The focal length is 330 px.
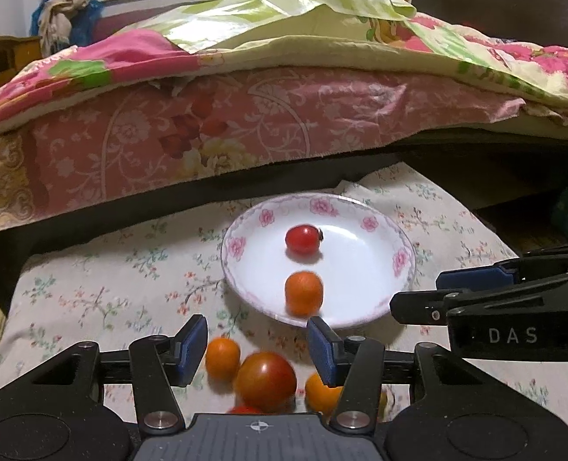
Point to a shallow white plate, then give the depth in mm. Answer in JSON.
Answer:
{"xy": [402, 258], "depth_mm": 301}

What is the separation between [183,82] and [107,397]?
1.055 feet

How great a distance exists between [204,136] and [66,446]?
34.6cm

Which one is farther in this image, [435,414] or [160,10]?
[160,10]

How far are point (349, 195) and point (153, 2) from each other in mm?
2746

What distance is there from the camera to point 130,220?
359 mm

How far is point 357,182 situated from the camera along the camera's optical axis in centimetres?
45.2

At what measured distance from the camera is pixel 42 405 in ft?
0.16

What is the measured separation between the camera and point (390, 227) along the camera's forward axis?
33.1 centimetres

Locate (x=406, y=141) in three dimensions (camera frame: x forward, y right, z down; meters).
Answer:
(0.457, 0.187, -0.135)

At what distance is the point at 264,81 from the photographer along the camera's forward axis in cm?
36.3

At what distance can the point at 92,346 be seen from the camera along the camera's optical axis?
0.278 ft

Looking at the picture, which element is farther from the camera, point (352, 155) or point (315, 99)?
point (352, 155)

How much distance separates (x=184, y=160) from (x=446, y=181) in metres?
0.45

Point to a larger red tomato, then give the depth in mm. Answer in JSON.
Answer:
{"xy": [265, 380], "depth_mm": 193}

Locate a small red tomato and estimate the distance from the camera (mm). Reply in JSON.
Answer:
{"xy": [302, 239], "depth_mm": 320}

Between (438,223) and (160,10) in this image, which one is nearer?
(438,223)

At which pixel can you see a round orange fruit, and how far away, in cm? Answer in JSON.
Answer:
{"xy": [304, 293], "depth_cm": 25.2}

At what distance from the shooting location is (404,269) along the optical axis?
0.29 m

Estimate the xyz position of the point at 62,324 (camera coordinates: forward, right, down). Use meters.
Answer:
(0.245, -0.207, 0.087)

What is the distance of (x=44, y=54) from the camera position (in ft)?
5.50

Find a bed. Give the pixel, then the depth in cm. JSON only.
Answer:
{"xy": [260, 119], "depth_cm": 37.0}

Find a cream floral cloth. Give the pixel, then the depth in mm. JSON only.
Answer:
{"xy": [107, 285], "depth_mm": 294}
